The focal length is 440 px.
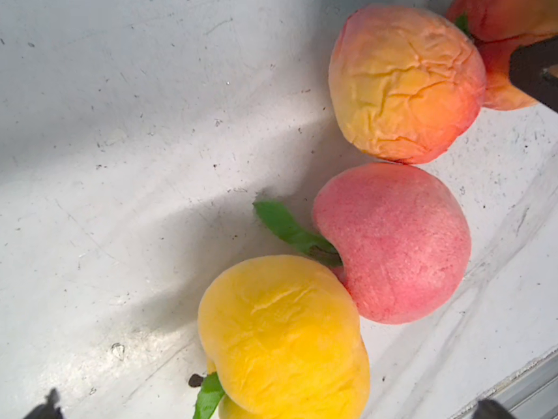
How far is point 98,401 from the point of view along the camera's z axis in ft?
0.69

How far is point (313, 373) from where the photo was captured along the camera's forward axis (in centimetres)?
17.0

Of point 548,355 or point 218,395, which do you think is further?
point 548,355

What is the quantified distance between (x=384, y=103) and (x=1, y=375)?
195mm

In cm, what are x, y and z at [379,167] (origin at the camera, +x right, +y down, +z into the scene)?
(4.4, -1.8, 19.9)

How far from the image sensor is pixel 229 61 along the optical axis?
0.20m

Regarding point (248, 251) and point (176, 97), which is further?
point (248, 251)

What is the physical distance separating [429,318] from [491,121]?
123mm

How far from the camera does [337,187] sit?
20.2 cm

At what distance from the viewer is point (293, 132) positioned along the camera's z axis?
0.741ft

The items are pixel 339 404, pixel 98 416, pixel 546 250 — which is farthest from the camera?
pixel 546 250

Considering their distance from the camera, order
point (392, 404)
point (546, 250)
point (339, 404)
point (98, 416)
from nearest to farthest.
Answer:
point (339, 404)
point (98, 416)
point (392, 404)
point (546, 250)

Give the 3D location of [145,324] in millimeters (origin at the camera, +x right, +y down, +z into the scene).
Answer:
(-64, 51, 211)

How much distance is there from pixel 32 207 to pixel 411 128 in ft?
0.53

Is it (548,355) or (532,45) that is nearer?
(532,45)

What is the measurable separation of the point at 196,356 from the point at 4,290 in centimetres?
9.4

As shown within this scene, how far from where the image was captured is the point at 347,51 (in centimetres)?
18.1

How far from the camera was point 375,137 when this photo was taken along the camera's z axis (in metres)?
0.19

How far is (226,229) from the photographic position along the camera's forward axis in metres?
0.22

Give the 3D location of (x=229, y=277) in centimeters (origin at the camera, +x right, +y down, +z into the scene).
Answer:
(-2.1, 2.6, 18.4)

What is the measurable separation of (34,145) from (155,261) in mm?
72

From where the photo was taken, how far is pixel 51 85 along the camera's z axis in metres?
0.17
